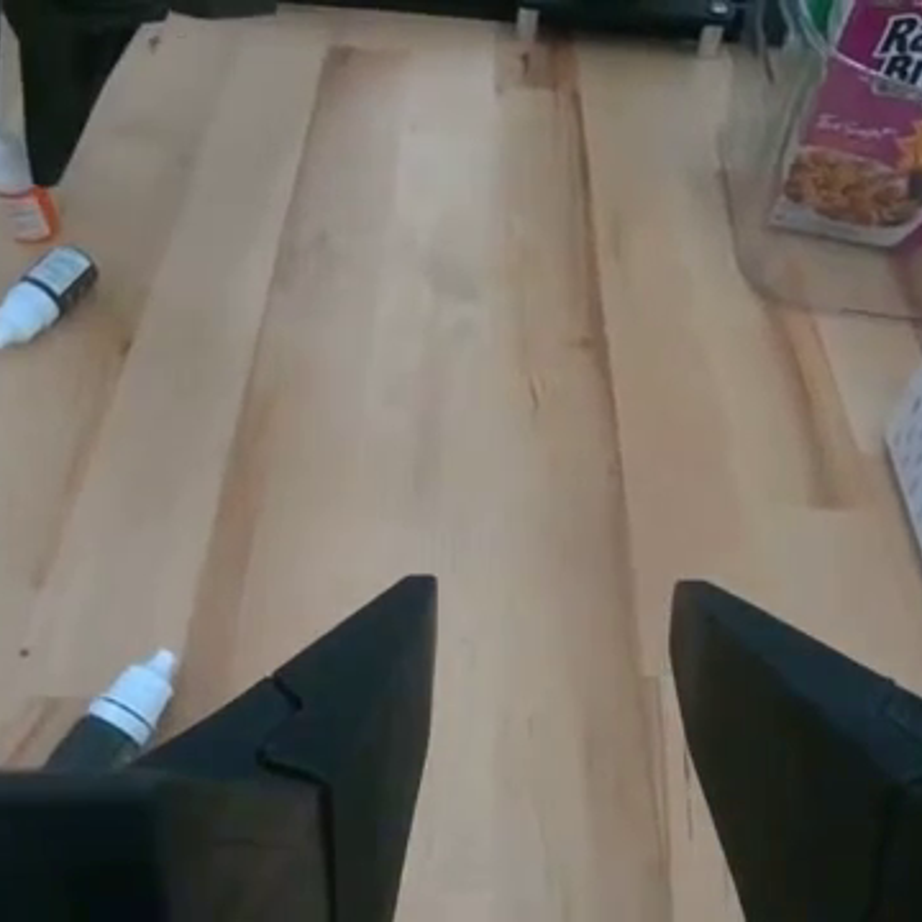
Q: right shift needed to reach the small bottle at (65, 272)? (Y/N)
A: N
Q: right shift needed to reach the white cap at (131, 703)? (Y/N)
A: N
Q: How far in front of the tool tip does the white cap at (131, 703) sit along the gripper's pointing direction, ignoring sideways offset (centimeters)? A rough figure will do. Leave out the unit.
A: 9
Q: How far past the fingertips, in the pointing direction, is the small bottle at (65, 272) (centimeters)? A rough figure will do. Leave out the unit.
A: 22
